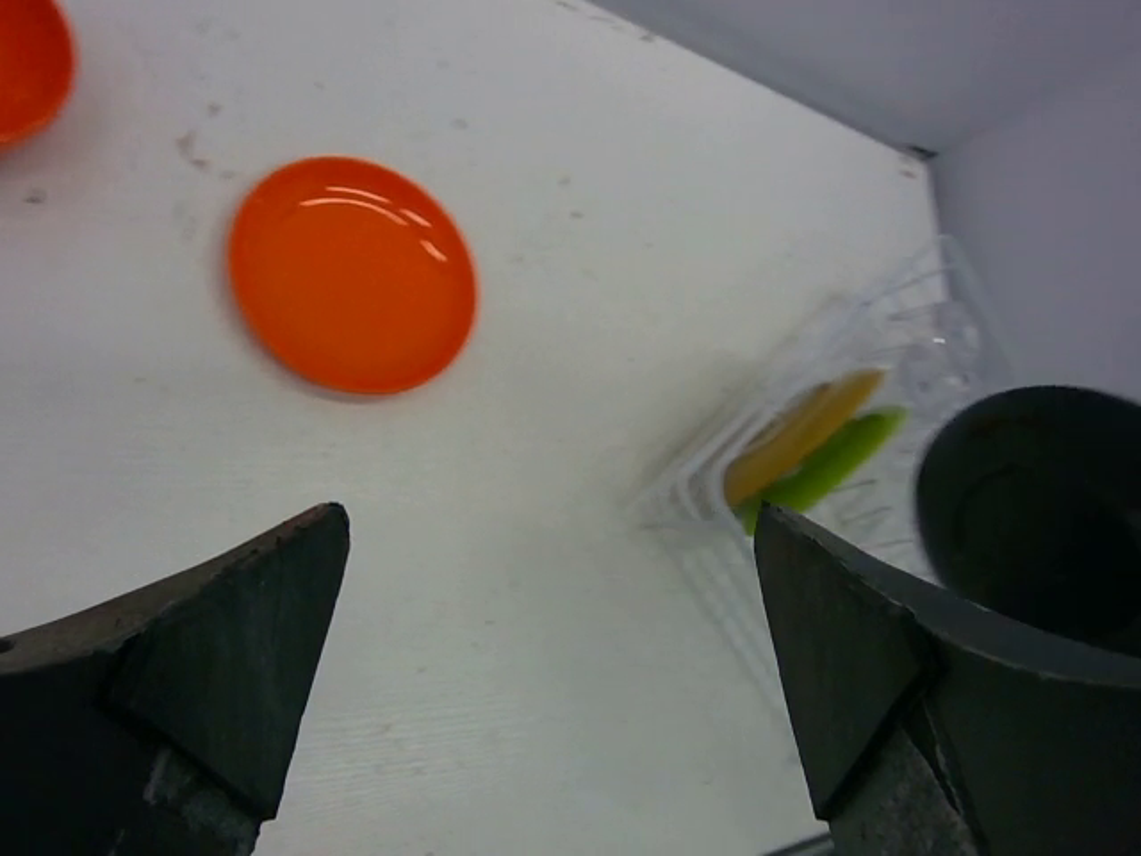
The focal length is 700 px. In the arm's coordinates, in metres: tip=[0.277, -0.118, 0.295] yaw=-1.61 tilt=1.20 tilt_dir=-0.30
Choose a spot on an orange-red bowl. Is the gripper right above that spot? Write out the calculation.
Orange-red bowl: at (38, 52)
Where the gripper would land: (266, 595)
Offset right in the image ≈ -0.140 m
Offset up in the image ≈ 0.247 m
Image right, in the arm's axes = (cos(yaw), sin(yaw)) = (cos(-1.61), sin(-1.61)) = (-0.039, -0.999)
Image up, in the arm's axes = (-sin(yaw), cos(yaw)) = (0.999, -0.039)
Move = offset right · image right + offset up · image up = -0.140 · (-0.039, -0.999) + 0.247 · (0.999, -0.039) = (0.252, 0.130) m
New position = tip + move = (0.277, -0.118) + (0.252, 0.130) = (0.529, 0.012) m
Length of the move = √(0.252² + 0.130²) = 0.284 m
Lined up (within 0.02 m)? 0.284 ≥ 0.02, so no
